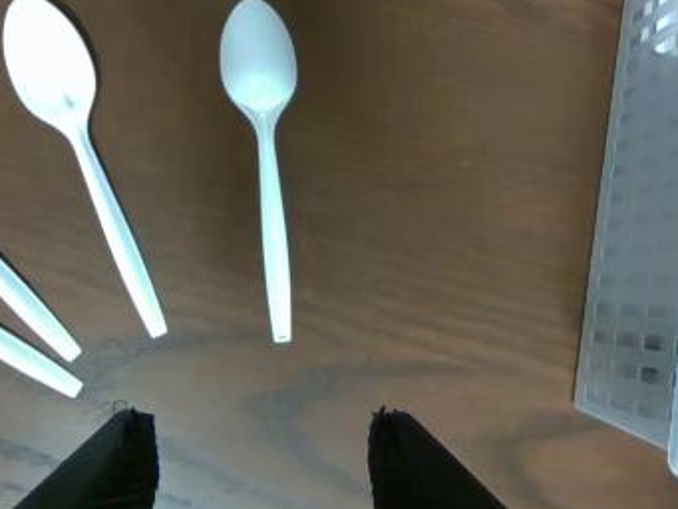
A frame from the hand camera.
Prompt: Find the difference in distance from the camera, point (484, 108) versus point (24, 126). Use centimeters. Format: JSON
Response: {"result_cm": 4.9}

Prompt: Does the gap between the lens and point (511, 335) exceed 20 centimetres? Format: JSON
Response: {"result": true}

Prompt: Identify the one closer to the camera: point (168, 301) or point (144, 498). Format: JSON
Response: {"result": "point (144, 498)"}

Prompt: Could you tell me how far apart point (511, 335) and point (229, 34) really are (centimeters)? Format: JSON
Response: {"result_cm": 20.3}

Prompt: Give me the direct distance from point (24, 126) to point (16, 211). Use centimeters. Format: JSON
Response: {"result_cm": 4.1}

Prompt: Distance, point (484, 108) to point (168, 301) (centimeters)? Format: JSON
Response: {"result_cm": 18.5}

Prompt: Tell me the distance between the camera and point (229, 34). Use centimeters. Format: JSON
Response: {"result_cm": 30.9}

